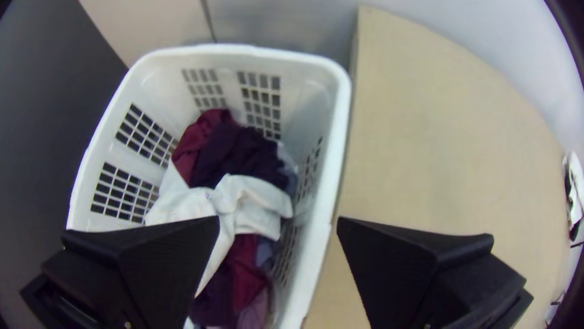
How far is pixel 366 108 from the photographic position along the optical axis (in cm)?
24.7

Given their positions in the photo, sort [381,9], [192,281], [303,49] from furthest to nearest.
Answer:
[303,49]
[381,9]
[192,281]

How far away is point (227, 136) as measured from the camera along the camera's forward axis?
0.38m

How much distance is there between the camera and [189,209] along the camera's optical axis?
30.0 centimetres

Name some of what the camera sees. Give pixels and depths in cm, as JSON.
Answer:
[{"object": "basket", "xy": [341, 103], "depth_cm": 25.0}]

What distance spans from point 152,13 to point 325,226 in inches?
29.70

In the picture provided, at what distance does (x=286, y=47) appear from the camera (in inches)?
20.73

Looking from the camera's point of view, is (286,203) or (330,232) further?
(286,203)

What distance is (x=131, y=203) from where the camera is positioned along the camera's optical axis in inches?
14.59

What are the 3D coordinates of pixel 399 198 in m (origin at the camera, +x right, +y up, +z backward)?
(0.141, -0.035, -0.210)

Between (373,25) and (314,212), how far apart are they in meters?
0.37

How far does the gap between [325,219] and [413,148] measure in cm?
14.8

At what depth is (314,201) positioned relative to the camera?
0.22 m

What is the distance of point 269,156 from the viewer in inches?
17.87

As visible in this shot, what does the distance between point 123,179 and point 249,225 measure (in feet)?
0.93

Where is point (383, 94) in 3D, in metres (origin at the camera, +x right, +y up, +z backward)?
(0.149, 0.104, -0.254)

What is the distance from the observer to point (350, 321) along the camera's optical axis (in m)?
0.17
